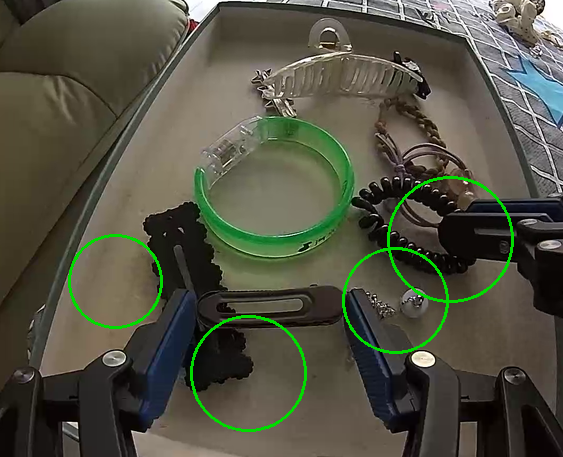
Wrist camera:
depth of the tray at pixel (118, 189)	14 cm.
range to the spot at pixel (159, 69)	41 cm.
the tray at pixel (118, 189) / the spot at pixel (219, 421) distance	11 cm.
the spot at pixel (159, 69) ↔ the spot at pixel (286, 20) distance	28 cm.
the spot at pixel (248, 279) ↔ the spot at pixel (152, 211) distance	6 cm.
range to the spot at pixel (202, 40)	20 cm.
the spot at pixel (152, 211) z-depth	15 cm.
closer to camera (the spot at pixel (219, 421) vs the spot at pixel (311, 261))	The spot at pixel (219, 421).
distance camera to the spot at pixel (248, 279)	14 cm.
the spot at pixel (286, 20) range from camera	22 cm.
